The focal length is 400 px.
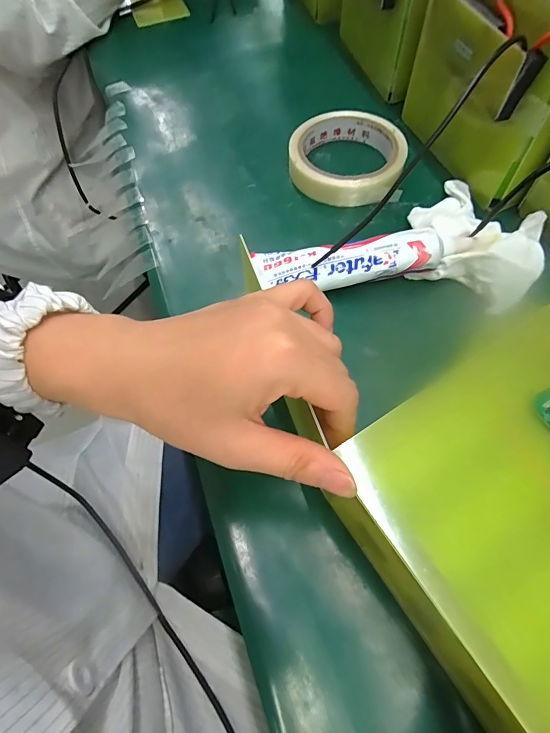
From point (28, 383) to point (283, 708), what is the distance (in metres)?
0.19

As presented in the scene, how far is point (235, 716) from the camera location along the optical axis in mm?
315

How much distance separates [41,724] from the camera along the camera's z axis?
6.71 inches

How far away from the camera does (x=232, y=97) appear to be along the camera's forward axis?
42.6 centimetres

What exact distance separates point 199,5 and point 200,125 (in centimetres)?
25.1

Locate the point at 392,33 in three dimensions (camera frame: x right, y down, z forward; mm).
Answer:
(106, -301, 360)

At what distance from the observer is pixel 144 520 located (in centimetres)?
38.6

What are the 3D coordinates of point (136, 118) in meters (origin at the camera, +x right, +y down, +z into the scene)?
(-0.141, -0.254, 0.406)

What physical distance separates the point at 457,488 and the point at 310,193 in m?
0.27

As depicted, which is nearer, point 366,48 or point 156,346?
point 156,346

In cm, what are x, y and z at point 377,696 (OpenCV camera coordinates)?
(4.9, 15.7, 18.9)

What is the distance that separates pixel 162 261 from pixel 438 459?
252mm

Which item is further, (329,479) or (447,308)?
(447,308)

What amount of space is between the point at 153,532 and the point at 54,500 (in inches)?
3.82

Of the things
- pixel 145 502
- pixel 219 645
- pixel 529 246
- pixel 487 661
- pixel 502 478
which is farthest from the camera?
pixel 145 502

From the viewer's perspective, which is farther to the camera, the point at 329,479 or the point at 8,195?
the point at 8,195

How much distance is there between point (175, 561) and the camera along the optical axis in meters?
0.42

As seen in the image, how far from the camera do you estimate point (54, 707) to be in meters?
0.18

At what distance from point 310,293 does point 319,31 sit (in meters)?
0.45

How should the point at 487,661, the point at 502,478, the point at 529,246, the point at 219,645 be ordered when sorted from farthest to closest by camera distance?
the point at 219,645, the point at 529,246, the point at 502,478, the point at 487,661

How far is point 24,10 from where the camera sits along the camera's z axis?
1.331ft

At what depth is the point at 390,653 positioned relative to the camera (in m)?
0.20

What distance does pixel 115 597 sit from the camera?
284mm
